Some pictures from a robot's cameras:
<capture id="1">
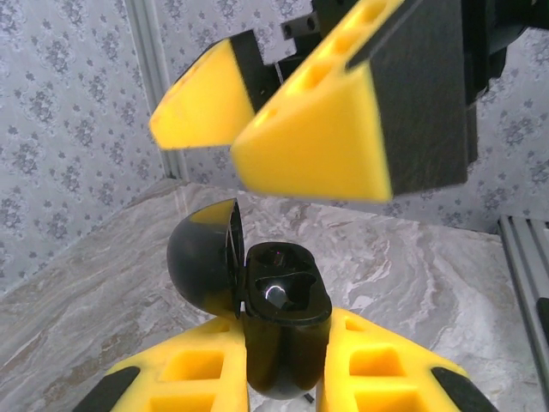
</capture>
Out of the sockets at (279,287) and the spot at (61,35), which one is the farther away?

the spot at (61,35)

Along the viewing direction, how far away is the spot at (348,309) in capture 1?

roughly 462 mm

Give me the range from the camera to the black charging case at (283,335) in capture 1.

roughly 70 mm

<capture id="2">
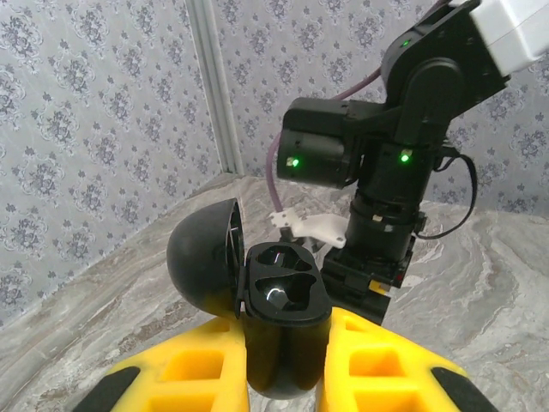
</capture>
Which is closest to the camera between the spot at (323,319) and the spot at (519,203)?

the spot at (323,319)

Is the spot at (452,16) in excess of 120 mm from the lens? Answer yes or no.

yes

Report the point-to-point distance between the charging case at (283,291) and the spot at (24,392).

roughly 467 mm

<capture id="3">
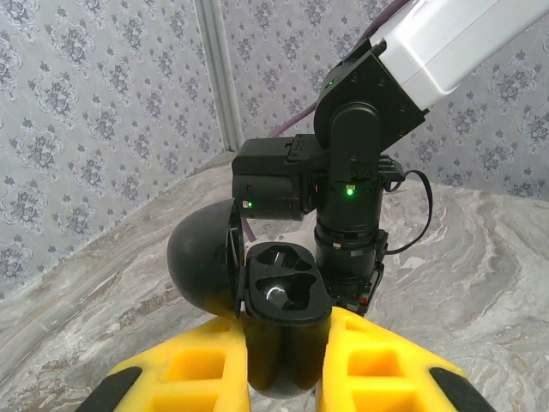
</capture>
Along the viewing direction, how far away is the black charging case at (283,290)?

roughly 86 mm

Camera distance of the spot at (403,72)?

roughly 208 mm

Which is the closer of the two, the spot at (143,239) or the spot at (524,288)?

the spot at (524,288)

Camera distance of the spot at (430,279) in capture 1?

roughly 503 mm

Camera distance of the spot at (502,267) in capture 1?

roughly 517 mm

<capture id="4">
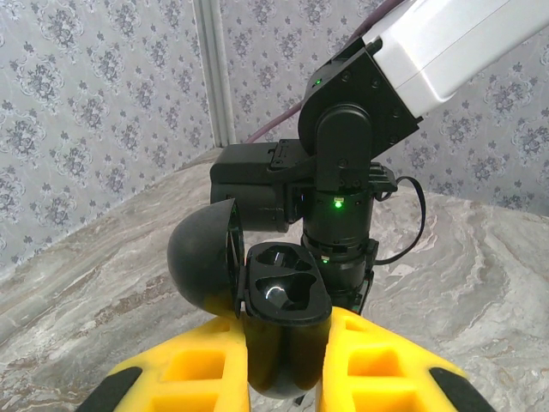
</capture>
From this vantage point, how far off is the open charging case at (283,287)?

roughly 86 mm

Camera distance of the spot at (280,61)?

roughly 713 mm

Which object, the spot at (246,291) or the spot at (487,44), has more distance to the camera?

the spot at (487,44)

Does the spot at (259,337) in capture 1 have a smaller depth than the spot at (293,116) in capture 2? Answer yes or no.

yes

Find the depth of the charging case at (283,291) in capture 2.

roughly 85 mm

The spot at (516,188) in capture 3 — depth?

roughly 625 mm

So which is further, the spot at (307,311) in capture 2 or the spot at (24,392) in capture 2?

the spot at (24,392) in capture 2

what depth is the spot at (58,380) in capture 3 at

roughly 370 mm

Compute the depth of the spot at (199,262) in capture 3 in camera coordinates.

roughly 71 mm

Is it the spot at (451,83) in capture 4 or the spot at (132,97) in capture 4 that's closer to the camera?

the spot at (451,83) in capture 4

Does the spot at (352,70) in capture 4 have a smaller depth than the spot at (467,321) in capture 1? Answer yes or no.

yes

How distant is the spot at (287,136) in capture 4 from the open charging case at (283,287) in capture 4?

roughly 737 mm

